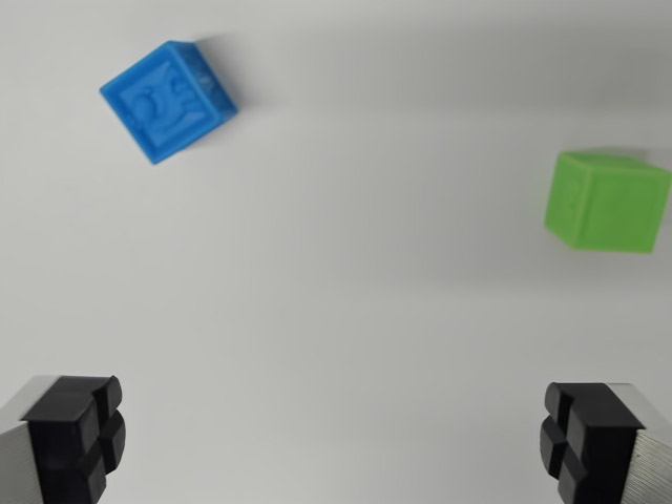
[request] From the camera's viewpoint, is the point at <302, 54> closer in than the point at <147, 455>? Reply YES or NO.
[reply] YES
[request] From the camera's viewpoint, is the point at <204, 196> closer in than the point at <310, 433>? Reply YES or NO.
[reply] YES
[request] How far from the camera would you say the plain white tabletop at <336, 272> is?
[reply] 41.5 centimeters
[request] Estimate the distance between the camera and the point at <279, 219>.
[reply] 40.1 centimeters
